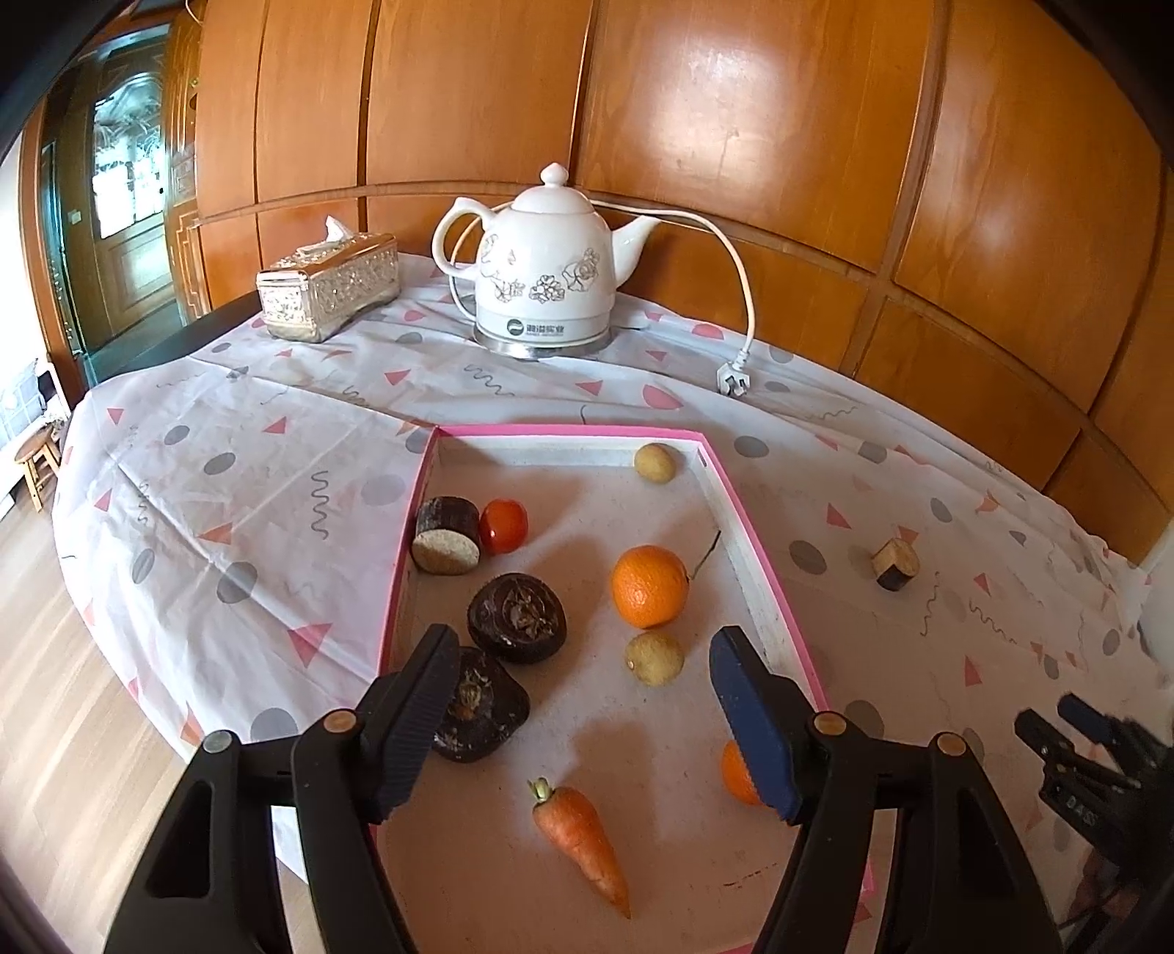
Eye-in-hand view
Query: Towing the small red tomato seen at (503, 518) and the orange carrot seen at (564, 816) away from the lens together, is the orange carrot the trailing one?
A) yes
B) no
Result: A
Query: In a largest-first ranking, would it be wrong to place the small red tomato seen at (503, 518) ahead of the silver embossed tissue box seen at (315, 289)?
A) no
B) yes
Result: B
